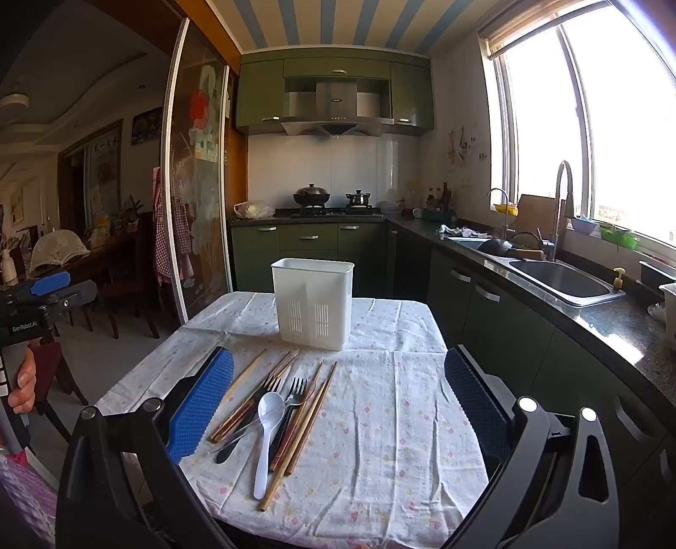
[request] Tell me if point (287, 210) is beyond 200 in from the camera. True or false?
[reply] false
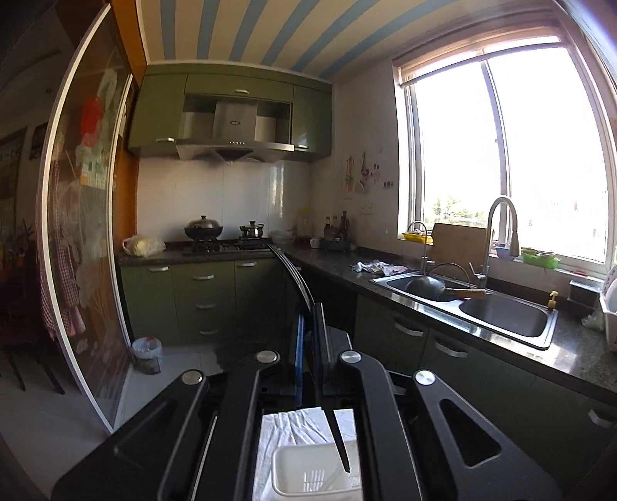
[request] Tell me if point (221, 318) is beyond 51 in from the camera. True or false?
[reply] true
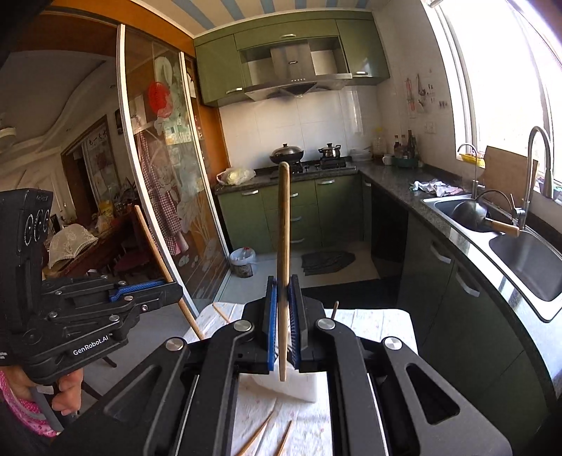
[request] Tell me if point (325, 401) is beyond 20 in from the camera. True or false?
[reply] false
